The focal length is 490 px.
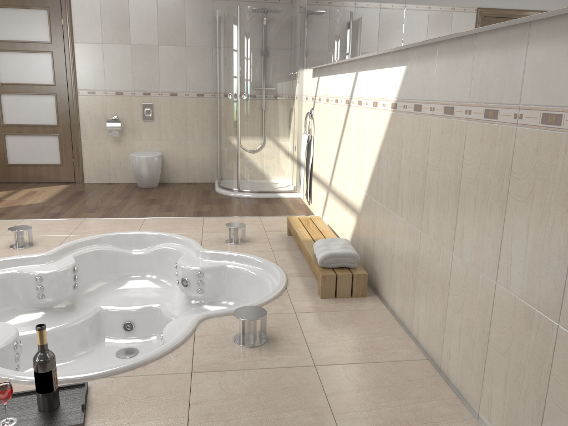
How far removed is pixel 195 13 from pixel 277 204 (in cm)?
242

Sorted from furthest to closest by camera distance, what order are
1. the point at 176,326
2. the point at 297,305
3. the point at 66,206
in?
the point at 66,206 > the point at 297,305 > the point at 176,326

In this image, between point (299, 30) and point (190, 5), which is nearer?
point (299, 30)

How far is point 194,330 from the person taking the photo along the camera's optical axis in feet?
7.54

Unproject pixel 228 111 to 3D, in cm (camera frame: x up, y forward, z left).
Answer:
(106, 513, 58)

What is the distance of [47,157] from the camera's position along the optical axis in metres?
5.70

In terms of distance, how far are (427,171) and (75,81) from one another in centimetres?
467

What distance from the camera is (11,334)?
7.64 feet

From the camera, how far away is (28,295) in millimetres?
3164

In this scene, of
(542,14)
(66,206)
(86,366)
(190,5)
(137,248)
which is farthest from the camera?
(190,5)

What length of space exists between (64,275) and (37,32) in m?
3.46

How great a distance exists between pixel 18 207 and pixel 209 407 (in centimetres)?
366

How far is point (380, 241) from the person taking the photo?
8.98 ft

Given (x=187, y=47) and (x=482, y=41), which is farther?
(x=187, y=47)

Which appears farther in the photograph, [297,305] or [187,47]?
[187,47]

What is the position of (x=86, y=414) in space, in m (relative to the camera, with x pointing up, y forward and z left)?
(-0.69, 1.69, 0.68)

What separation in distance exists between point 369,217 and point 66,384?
5.94ft

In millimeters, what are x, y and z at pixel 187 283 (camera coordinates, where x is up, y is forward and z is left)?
(-472, 3310, 648)

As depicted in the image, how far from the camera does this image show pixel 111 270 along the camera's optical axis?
3722 millimetres

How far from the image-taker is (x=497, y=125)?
5.23ft

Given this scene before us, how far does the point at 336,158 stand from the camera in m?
3.69

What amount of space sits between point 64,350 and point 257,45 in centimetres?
326

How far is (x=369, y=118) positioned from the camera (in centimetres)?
290
